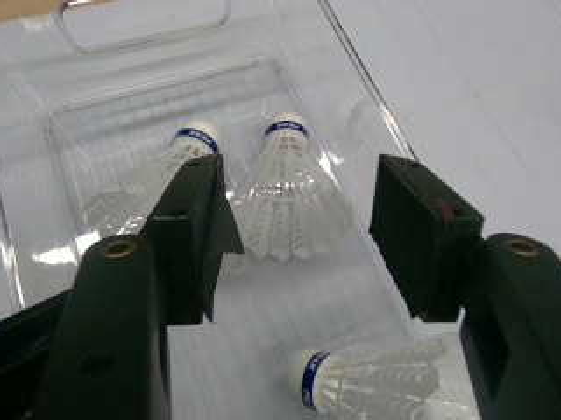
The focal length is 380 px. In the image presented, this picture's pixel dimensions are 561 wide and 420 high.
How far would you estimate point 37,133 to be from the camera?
0.727ft

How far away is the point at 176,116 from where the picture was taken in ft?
0.78

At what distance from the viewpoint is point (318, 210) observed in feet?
0.68

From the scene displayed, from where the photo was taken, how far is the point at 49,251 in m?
0.20

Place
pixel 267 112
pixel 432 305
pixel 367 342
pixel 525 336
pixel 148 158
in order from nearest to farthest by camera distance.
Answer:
pixel 525 336, pixel 432 305, pixel 367 342, pixel 148 158, pixel 267 112

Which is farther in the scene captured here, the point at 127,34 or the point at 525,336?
the point at 127,34

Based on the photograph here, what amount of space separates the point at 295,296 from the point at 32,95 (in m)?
0.20

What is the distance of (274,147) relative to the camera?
0.661 ft

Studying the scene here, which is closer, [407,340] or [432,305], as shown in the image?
[432,305]

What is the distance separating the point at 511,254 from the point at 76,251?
200 mm

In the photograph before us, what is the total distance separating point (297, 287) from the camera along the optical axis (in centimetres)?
20.7

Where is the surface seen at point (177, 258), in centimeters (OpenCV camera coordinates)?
(-2.2, 1.0, 8.1)

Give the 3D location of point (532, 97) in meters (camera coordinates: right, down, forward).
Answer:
(0.185, -0.083, 0.277)

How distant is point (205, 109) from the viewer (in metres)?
0.24

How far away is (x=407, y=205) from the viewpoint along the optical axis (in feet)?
0.30

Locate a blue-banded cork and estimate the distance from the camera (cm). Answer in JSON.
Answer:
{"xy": [286, 125], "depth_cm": 20.7}

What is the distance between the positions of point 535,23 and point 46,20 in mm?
367
